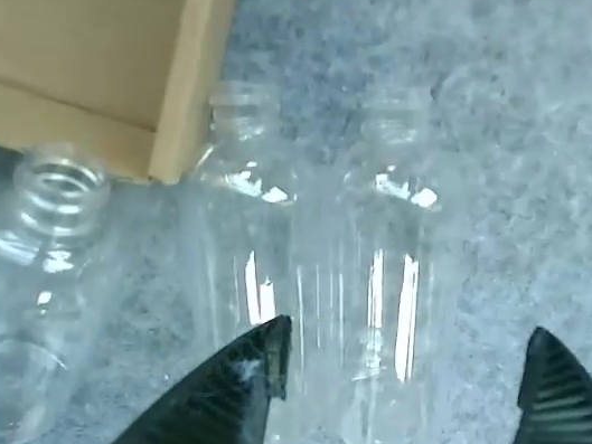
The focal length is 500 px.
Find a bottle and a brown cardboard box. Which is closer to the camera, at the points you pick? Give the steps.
Bottle: pixel (398, 271), depth ≈ 17.9 cm
Brown cardboard box: pixel (100, 59), depth ≈ 15.3 cm
Compare the depths: 15.3 < 17.9
Answer: brown cardboard box
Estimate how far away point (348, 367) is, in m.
0.194
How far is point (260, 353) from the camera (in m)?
0.109
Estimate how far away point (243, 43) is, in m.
0.152
